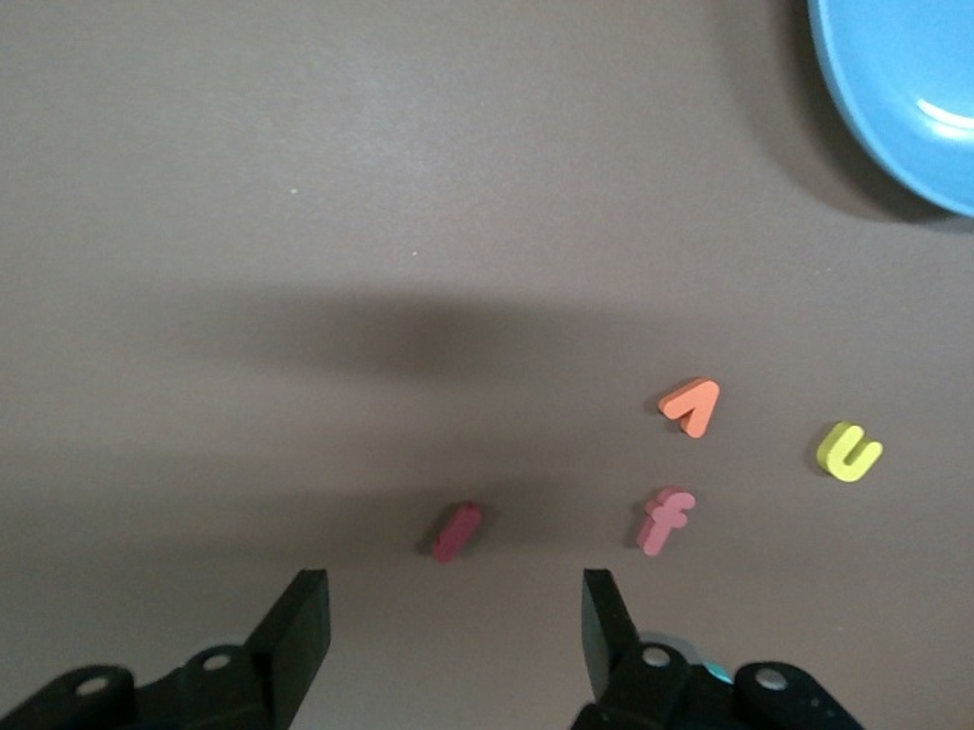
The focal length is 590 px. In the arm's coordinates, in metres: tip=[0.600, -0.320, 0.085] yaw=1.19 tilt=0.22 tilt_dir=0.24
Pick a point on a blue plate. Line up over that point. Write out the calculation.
Blue plate: pixel (900, 90)
Where the gripper would land: (439, 467)
Error right in the picture: about 0.184 m
Error up in the picture: about 0.146 m
Picture right, in the arm's axes = (cos(yaw), sin(yaw)) = (cos(1.19), sin(1.19)) = (0.372, 0.928)
Picture up, in the arm's axes = (-sin(yaw), cos(yaw)) = (-0.928, 0.372)
Move = error right * picture right + error up * picture up = 0.184 * (0.372, 0.928) + 0.146 * (-0.928, 0.372) = (-0.067, 0.225) m
New position = tip + move = (0.600, -0.320) + (-0.067, 0.225) = (0.533, -0.095) m
Length of the move = sqrt((-0.067)^2 + 0.225^2) = 0.235 m
Already lined up (within 0.02 m)? 0.235 >= 0.02, so no
